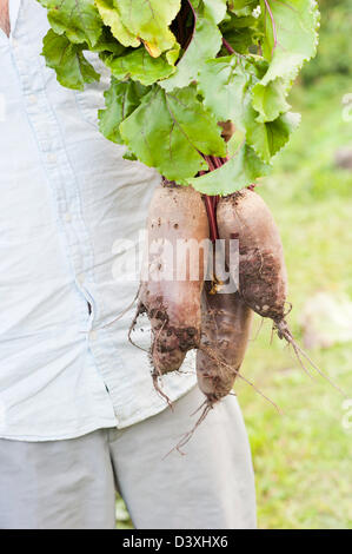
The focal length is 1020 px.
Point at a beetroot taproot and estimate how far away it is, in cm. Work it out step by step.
Pixel: (173, 274)
Edges: (166, 373), (178, 186)
Size in pixels = √((178 − 166)² + (373 − 186)²) = 187 px
Actual size ≈ 19.7 cm
Distance from the camera = focal length × actual size / size in pixels = 1020 × 19.7 / 187 = 107.5 cm
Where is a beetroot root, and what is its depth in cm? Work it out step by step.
Pixel: (259, 262)
Edges: (233, 193), (341, 391)
Size in pixels = √((341 − 233)² + (391 − 193)²) = 226 px
Actual size ≈ 24.3 cm
Distance from the camera = focal length × actual size / size in pixels = 1020 × 24.3 / 226 = 109.7 cm
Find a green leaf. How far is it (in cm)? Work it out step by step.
Pixel: (238, 103)
Edges: (208, 61), (278, 151)
Size in pixels = √((278 − 208)² + (151 − 61)²) = 114 px
Actual size ≈ 11.0 cm
Distance from the camera = focal length × actual size / size in pixels = 1020 × 11.0 / 114 = 98.4 cm
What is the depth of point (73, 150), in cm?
113.4
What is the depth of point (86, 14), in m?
1.00
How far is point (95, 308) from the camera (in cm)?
115.2
